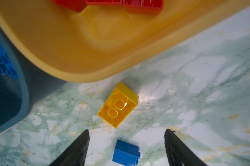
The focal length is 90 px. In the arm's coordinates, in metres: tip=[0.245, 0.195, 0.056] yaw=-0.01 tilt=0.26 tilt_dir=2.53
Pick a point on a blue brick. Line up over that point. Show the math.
Blue brick: at (126, 153)
Spot straight below the gripper: (131, 107)
Gap right in the image ~ -0.005 m
Gap up in the image ~ -0.072 m
Image right, in the arm's axes = (cos(yaw), sin(yaw)) = (cos(-0.01), sin(-0.01)) = (1.000, -0.010)
Image up, in the arm's axes = (-sin(yaw), cos(yaw)) = (0.010, 1.000)
Move = gap right * image right + gap up * image up = -0.005 * (1.000, -0.010) + (-0.072) * (0.010, 1.000) = (-0.006, -0.072) m
Target = tip + move = (0.245, 0.195) + (-0.006, -0.072) = (0.239, 0.123) m
Length of the move = sqrt((-0.006)**2 + (-0.072)**2) = 0.072 m
Lined up to begin with (within 0.02 m)? 0.072 >= 0.02, so no
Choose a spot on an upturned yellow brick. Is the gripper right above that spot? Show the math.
Upturned yellow brick: at (117, 105)
Spot straight below the gripper: (131, 107)
Gap right in the image ~ -0.013 m
Gap up in the image ~ 0.016 m
Image right, in the arm's axes = (cos(yaw), sin(yaw)) = (cos(-0.01), sin(-0.01)) = (1.000, -0.010)
Image up, in the arm's axes = (-sin(yaw), cos(yaw)) = (0.010, 1.000)
Move = gap right * image right + gap up * image up = -0.013 * (1.000, -0.010) + 0.016 * (0.010, 1.000) = (-0.013, 0.016) m
Target = tip + move = (0.245, 0.195) + (-0.013, 0.016) = (0.232, 0.211) m
Length of the move = sqrt((-0.013)**2 + 0.016**2) = 0.021 m
Lined up (within 0.02 m)? 0.021 >= 0.02, so no
